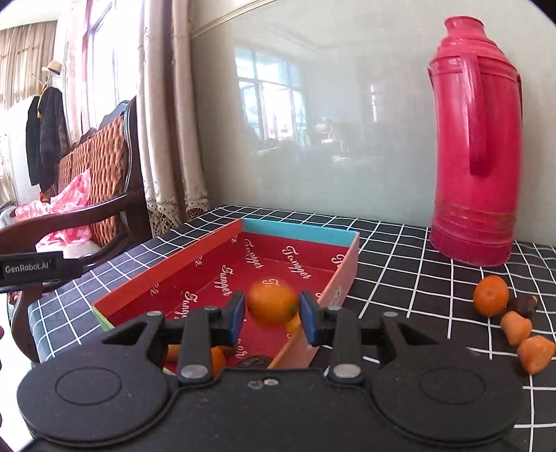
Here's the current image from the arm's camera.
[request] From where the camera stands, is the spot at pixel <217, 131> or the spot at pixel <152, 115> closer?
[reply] the spot at pixel <152, 115>
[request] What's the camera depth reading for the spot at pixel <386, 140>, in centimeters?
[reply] 42.0 cm
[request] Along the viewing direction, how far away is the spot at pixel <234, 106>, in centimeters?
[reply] 58.7 cm
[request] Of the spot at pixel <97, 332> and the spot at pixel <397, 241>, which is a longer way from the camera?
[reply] the spot at pixel <397, 241>
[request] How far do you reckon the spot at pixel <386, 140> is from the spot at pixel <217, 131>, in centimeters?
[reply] 43.2 cm
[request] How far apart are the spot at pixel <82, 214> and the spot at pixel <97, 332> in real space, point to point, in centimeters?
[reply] 46.9 cm
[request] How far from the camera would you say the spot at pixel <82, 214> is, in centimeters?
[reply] 54.1 cm
